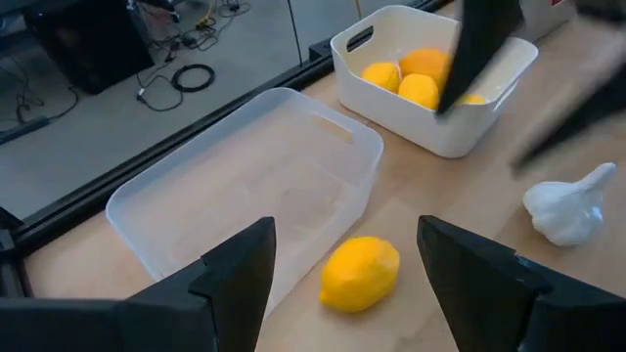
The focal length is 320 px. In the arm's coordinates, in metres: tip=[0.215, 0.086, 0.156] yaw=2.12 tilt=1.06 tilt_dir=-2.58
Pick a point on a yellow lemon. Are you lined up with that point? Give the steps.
Yellow lemon: pixel (359, 273)
Going straight down, the gripper lands at: (335, 349)
Gap right in the image ~ 0.019 m
Gap up in the image ~ 0.042 m
Image right, in the arm's axes = (cos(yaw), sin(yaw)) = (cos(2.12), sin(2.12)) = (-0.522, 0.853)
Image up, in the arm's axes = (-sin(yaw), cos(yaw)) = (-0.853, -0.522)
Move = gap right * image right + gap up * image up = 0.019 * (-0.522, 0.853) + 0.042 * (-0.853, -0.522) = (-0.046, -0.006) m
New position = tip + move = (0.215, 0.086) + (-0.046, -0.006) = (0.169, 0.080) m
Length of the move = sqrt((-0.046)**2 + (-0.006)**2) = 0.046 m
Lined up (within 0.02 m)? 0.046 >= 0.02, so no
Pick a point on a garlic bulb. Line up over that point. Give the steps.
Garlic bulb: pixel (561, 203)
Going straight down, the gripper lands at: (335, 349)
Gap right in the image ~ 0.190 m
Gap up in the image ~ 0.096 m
Image right, in the arm's axes = (cos(yaw), sin(yaw)) = (cos(2.12), sin(2.12)) = (-0.522, 0.853)
Image up, in the arm's axes = (-sin(yaw), cos(yaw)) = (-0.853, -0.522)
Move = gap right * image right + gap up * image up = 0.190 * (-0.522, 0.853) + 0.096 * (-0.853, -0.522) = (-0.181, 0.112) m
New position = tip + move = (0.215, 0.086) + (-0.181, 0.112) = (0.034, 0.198) m
Length of the move = sqrt((-0.181)**2 + 0.112**2) = 0.213 m
Lined up before moving (within 0.02 m)? 0.213 >= 0.02, so no
